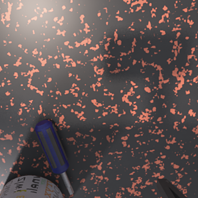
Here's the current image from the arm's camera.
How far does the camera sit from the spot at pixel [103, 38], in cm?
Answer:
22.8 centimeters
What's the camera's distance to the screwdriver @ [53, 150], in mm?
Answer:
237 millimeters
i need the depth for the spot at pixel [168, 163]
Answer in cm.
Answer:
27.4 centimeters
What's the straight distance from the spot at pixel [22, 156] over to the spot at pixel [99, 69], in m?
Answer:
0.125 meters
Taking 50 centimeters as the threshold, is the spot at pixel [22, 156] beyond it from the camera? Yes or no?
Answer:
no
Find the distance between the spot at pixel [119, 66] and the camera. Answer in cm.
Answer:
23.8 centimeters
